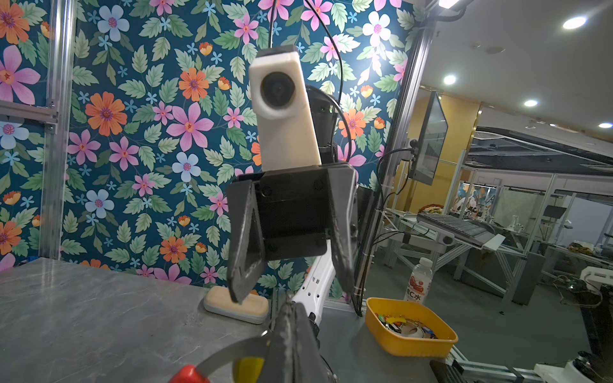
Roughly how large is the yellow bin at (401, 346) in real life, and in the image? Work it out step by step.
Actual size ≈ 25.4 cm
Edges: (366, 324), (455, 334)
Size in the image = √((455 - 366)² + (334 - 324)²) = 90 px
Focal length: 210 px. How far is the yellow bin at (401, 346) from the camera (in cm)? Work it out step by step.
Depth = focal length × actual size / size in the image = 210 × 25.4 / 90 = 59.3 cm
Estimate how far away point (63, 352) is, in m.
0.41
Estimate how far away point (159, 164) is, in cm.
68.3
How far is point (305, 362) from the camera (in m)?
0.06
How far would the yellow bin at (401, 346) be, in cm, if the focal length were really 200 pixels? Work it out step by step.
Depth = focal length × actual size / size in the image = 200 × 25.4 / 90 = 56.4 cm
